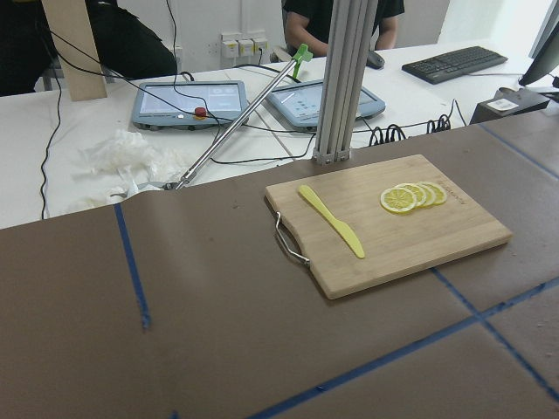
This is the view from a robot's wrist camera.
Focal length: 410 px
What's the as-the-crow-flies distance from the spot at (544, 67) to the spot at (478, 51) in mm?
about 564 millimeters
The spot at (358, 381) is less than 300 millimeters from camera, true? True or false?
false
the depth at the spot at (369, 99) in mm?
about 1164 millimeters
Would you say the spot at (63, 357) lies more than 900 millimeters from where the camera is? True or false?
false
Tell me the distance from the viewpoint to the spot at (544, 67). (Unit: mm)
about 1056 millimeters
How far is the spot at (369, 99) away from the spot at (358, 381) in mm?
about 885 millimeters
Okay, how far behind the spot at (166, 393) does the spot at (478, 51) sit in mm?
about 1118 millimeters
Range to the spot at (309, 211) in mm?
about 650 millimeters
